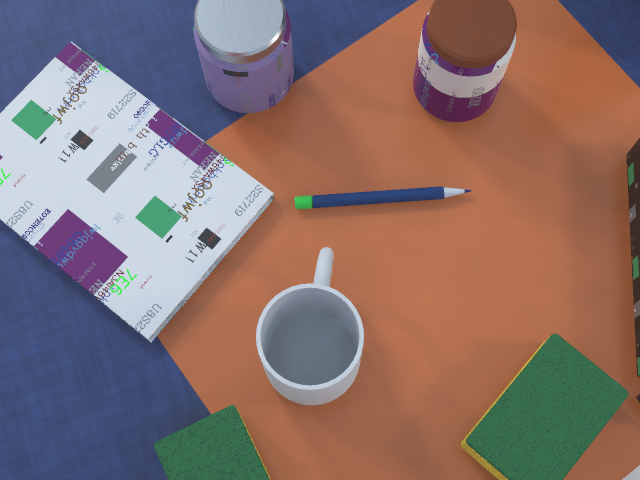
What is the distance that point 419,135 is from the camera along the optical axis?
0.775 m

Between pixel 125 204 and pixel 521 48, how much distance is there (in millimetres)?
354

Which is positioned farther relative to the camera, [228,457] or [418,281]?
[418,281]

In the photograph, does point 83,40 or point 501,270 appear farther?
point 83,40

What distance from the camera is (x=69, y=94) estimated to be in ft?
2.539

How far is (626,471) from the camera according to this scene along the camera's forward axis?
27.28 inches

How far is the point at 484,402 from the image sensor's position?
709mm

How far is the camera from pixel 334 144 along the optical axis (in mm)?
773

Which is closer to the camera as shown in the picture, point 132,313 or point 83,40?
point 132,313

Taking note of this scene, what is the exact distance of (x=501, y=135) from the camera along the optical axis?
774 mm

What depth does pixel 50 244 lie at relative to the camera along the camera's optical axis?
735 millimetres

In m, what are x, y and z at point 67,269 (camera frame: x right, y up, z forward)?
(-0.194, -0.023, 0.729)

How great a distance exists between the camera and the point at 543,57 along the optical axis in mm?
796

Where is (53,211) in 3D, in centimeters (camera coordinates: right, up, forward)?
(-20.9, 2.2, 74.3)

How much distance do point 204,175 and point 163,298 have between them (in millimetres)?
104

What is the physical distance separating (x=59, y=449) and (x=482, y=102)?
0.418 metres

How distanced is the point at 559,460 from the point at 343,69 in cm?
35.7
